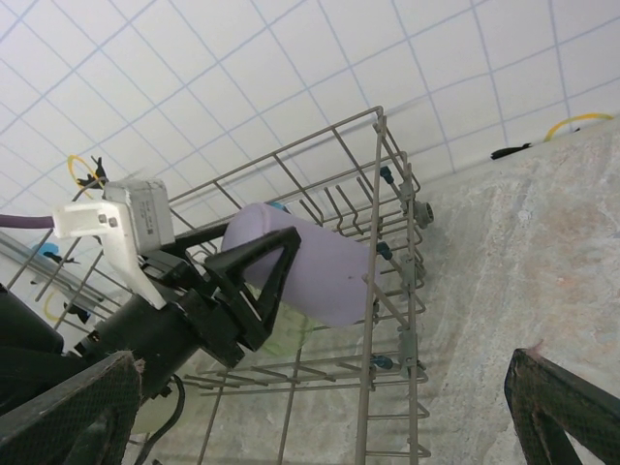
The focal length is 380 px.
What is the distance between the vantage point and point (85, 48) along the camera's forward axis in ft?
1.586

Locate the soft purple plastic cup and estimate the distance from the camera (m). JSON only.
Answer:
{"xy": [329, 271], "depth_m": 0.309}

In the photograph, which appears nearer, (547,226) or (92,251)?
(547,226)

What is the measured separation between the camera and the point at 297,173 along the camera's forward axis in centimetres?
59.3

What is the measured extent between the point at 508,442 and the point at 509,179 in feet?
0.978

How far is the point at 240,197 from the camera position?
0.646 metres

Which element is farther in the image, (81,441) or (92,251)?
(92,251)

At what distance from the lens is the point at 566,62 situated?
0.423m

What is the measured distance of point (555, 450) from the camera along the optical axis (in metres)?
0.079

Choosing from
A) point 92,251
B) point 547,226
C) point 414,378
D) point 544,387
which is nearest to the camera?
point 544,387

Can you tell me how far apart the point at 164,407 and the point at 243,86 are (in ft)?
1.328

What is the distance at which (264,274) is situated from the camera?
0.934ft

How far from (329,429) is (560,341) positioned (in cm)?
23.3

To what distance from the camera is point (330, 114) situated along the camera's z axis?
1.677 feet

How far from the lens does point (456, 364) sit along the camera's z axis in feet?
1.175

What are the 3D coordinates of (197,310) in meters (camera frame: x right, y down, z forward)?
(-0.068, 0.045, 0.220)

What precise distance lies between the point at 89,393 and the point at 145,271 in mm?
194

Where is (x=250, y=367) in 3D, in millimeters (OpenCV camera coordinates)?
(-81, 172, 482)
